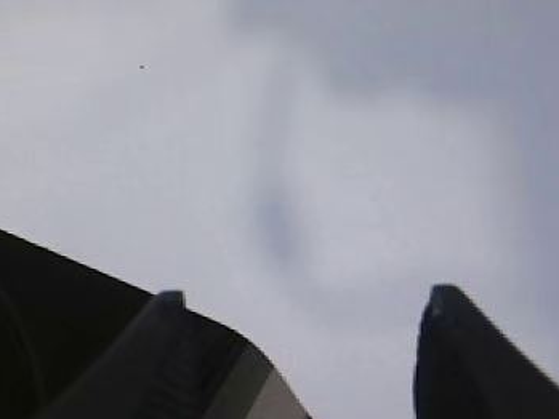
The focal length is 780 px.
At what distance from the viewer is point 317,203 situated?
0.981 ft

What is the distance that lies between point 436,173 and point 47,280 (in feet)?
1.149

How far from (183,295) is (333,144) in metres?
0.084

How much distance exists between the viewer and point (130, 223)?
0.312m

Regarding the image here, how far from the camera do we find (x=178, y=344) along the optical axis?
106 millimetres

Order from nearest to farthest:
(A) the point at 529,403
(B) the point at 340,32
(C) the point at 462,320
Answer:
1. (A) the point at 529,403
2. (C) the point at 462,320
3. (B) the point at 340,32

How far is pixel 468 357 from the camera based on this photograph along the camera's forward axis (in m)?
0.096

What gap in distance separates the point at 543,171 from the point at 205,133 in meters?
0.127

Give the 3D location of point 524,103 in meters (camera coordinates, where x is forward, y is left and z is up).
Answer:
(0.280, -0.089, 0.039)

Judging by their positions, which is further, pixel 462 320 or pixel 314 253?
pixel 314 253

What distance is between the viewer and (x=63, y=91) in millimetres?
306

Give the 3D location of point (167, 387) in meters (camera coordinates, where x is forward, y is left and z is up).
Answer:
(0.101, 0.014, -0.022)

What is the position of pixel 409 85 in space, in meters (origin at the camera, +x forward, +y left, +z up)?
(0.285, -0.048, 0.046)

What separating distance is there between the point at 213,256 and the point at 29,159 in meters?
0.082

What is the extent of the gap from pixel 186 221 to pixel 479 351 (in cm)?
22.0

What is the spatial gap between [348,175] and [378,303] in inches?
1.99

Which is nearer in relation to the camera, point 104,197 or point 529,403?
point 529,403

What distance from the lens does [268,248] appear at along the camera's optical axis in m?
0.305

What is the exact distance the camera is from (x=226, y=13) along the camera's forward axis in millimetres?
290

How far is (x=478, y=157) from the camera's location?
0.940ft

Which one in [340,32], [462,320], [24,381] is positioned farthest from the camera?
[24,381]

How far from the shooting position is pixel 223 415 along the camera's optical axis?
61.6 cm

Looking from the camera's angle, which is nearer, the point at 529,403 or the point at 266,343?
the point at 529,403
